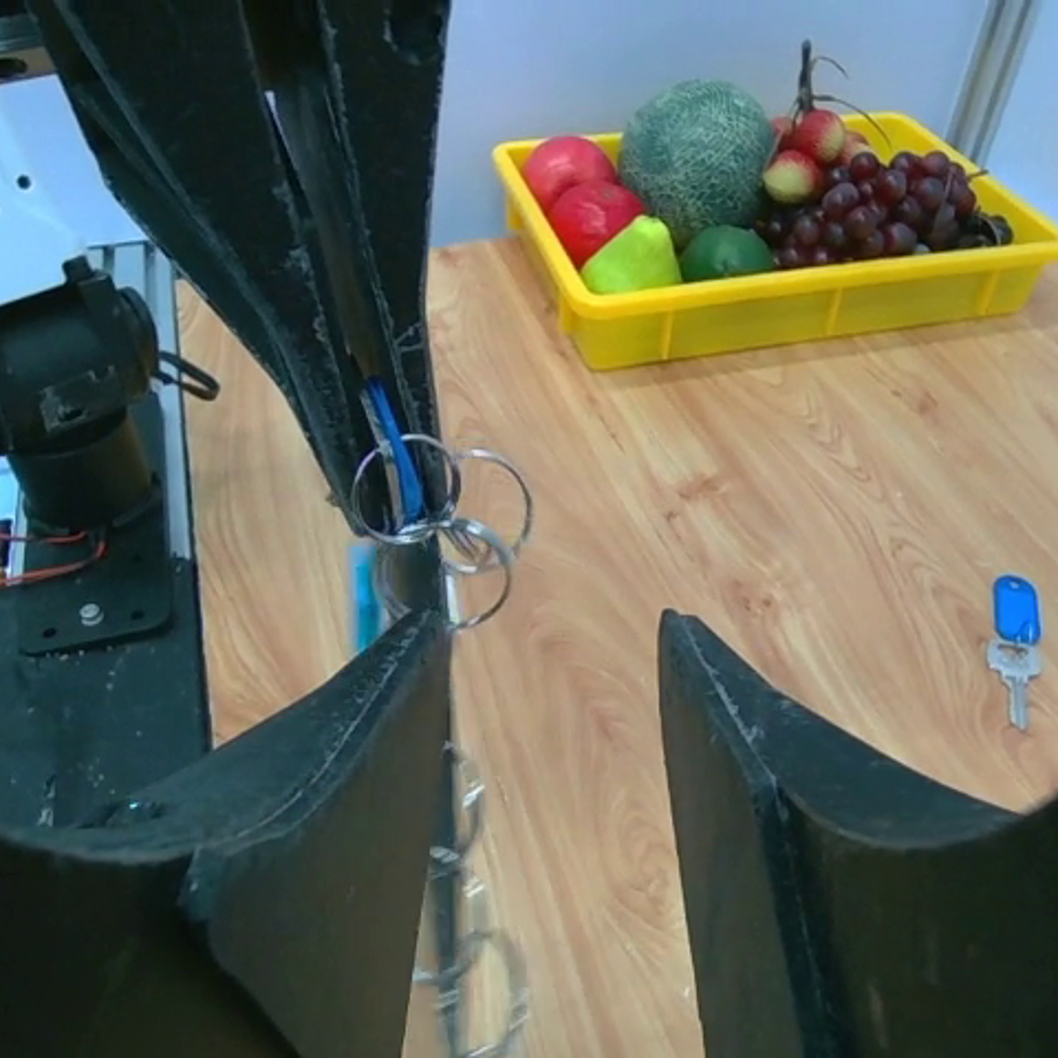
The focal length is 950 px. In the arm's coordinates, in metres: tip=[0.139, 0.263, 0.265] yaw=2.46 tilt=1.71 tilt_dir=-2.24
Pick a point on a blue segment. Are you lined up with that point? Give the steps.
Blue segment: at (1015, 596)
Spot straight below the gripper: below the image
Gap right in the image ≈ 0.256 m
Gap up in the image ≈ 0.246 m
Image right, in the arm's axes = (cos(yaw), sin(yaw)) = (cos(2.46), sin(2.46)) = (-0.777, 0.630)
Image up, in the arm's axes = (-sin(yaw), cos(yaw)) = (-0.630, -0.777)
Move = gap right · image right + gap up · image up = 0.256 · (-0.777, 0.630) + 0.246 · (-0.630, -0.777) = (-0.354, -0.030) m
Target = tip + move = (0.139, 0.263) + (-0.354, -0.030) = (-0.215, 0.233) m
Length of the move = √((-0.354)² + (-0.030)²) = 0.355 m
Lined up (within 0.02 m)? 0.355 ≥ 0.02, so no
